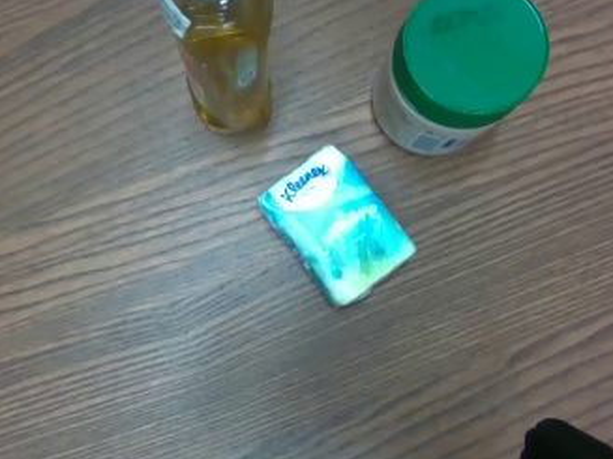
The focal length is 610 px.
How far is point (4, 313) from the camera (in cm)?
35.2
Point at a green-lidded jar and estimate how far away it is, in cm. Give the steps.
Location: (465, 68)
Edges: (408, 18), (507, 116)
Span in the image = √((507 - 408)² + (116 - 18)²) = 139 px
Actual span ≈ 6.2 cm
Depth = focal length · actual span / span in the image = 610 · 6.2 / 139 = 27.2 cm
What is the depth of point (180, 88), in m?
0.362
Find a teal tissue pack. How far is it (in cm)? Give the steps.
Location: (327, 212)
Edges: (294, 171), (378, 279)
Span in the image = √((378 - 294)² + (279 - 171)²) = 137 px
Actual span ≈ 7.2 cm
Depth = focal length · actual span / span in the image = 610 · 7.2 / 137 = 32.1 cm
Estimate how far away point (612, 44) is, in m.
0.352
